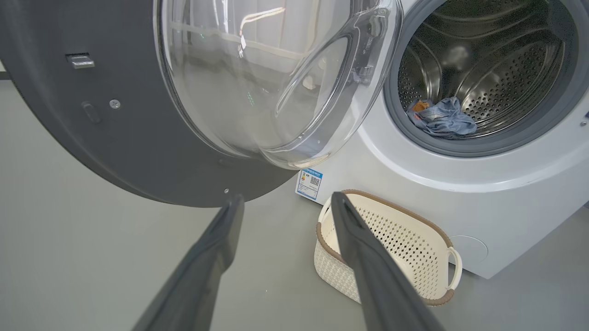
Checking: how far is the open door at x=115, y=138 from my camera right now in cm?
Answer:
~18.1 cm
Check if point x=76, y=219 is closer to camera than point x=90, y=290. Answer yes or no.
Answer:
no
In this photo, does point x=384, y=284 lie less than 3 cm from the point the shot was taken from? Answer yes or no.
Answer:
no
